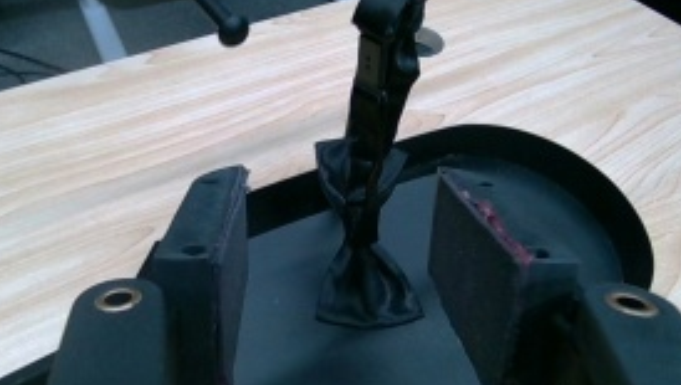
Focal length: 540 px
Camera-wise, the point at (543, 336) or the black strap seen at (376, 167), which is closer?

point at (543, 336)

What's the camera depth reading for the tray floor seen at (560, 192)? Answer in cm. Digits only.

37.4

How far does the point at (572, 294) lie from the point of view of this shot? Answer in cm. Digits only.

7.7

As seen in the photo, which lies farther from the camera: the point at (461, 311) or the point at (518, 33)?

point at (518, 33)

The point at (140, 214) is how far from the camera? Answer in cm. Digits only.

32.5

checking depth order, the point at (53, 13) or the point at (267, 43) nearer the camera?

point at (267, 43)

